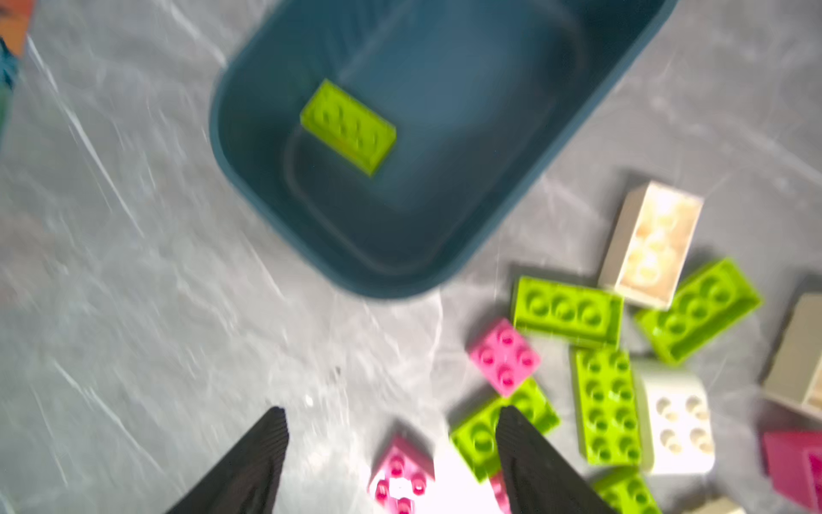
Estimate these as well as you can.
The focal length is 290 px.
> How wide is the magenta square brick at (x=503, y=356) where the fingers would close on it?
32 millimeters
> Roughly how long would you say the long green brick at (x=572, y=313) is?
66 millimeters
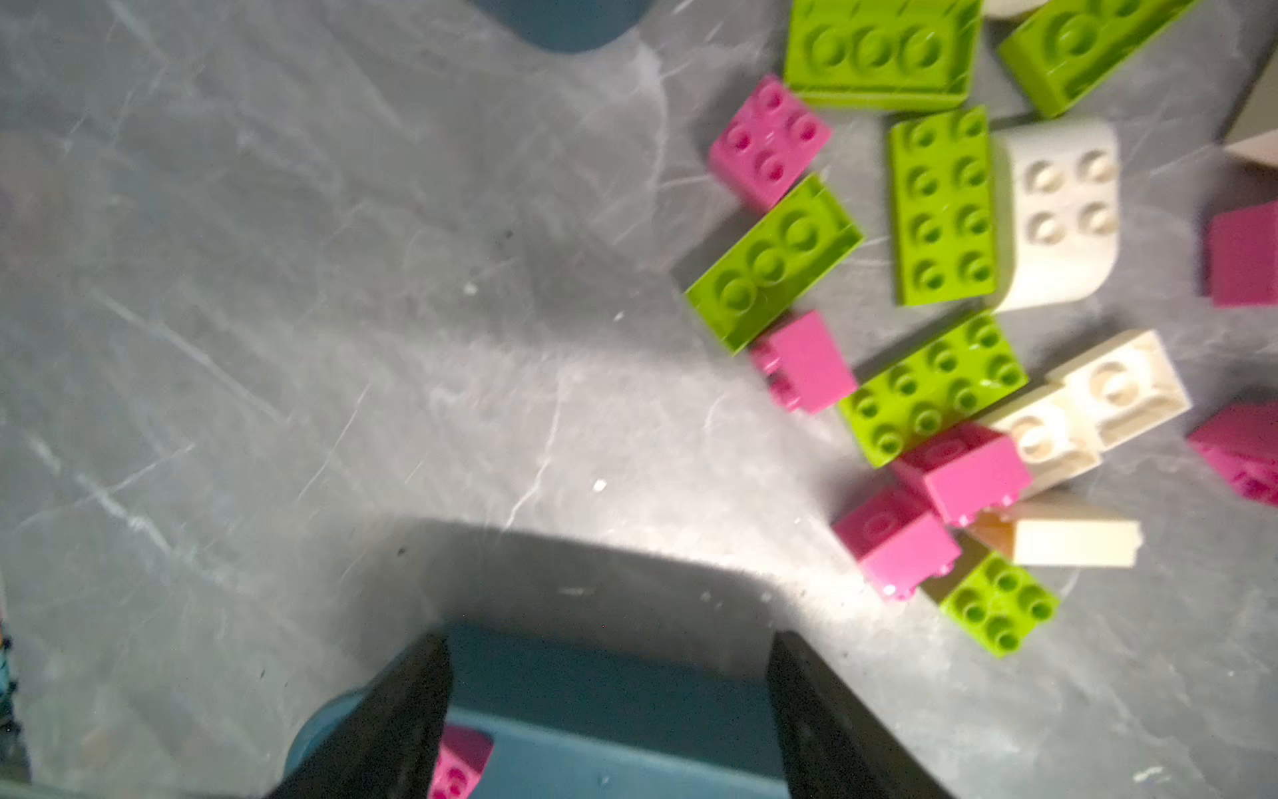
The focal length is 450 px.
> How wide is the long lime green lego at (x=805, y=237) where the fingers would close on it?
31 millimeters
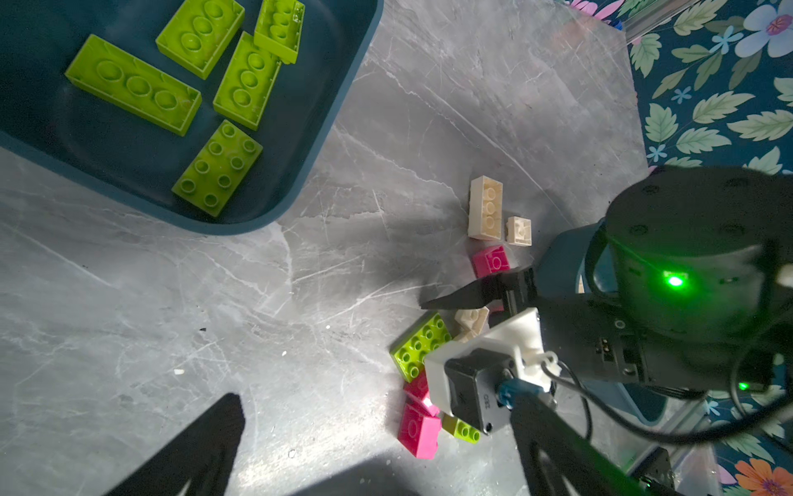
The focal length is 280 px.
> How wide is the pink square at (x=419, y=428) where the fingers would close on it?
36 millimeters
